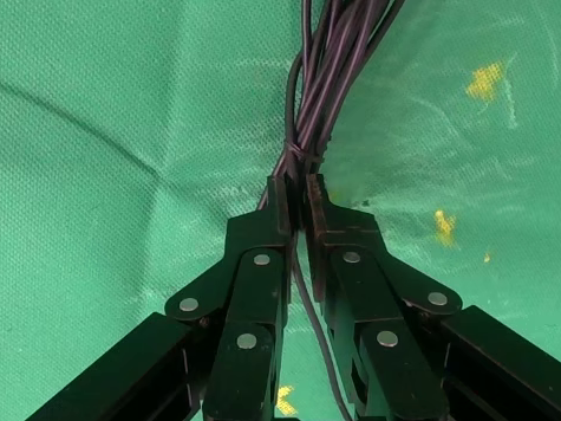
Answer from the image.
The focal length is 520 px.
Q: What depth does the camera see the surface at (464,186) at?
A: 0.202 m
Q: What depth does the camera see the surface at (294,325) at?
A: 0.208 m
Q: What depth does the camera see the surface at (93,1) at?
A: 0.150 m
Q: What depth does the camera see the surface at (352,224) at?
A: 0.133 m
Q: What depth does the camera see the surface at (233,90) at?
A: 0.169 m
